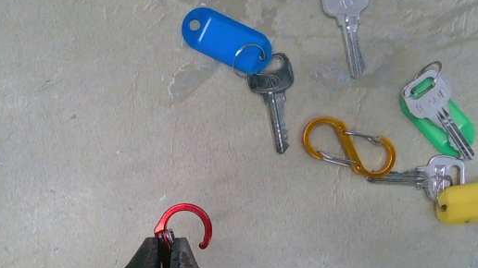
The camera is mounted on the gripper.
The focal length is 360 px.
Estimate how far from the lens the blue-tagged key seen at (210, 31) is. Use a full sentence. From where the picture was taken, the blue-tagged key seen at (210, 31) is about 184 mm away.
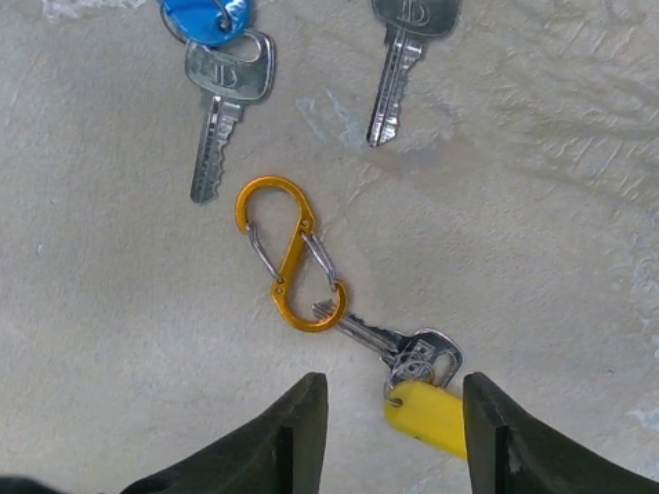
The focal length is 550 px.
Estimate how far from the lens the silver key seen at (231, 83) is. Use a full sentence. From where the picture was taken, the silver key seen at (231, 83) is about 157 mm away.
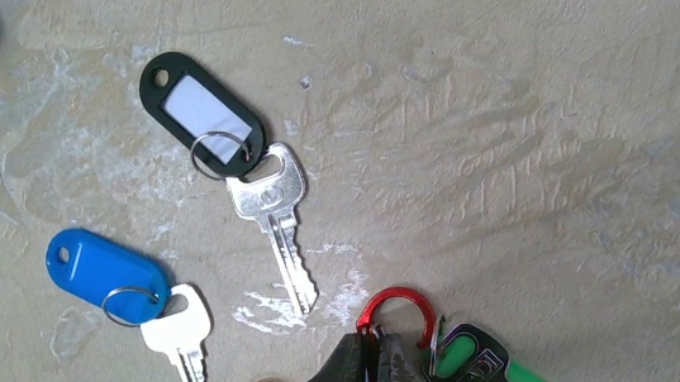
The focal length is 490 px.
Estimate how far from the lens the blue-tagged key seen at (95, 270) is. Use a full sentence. From where the picture was taken, the blue-tagged key seen at (95, 270) is about 165 mm away.
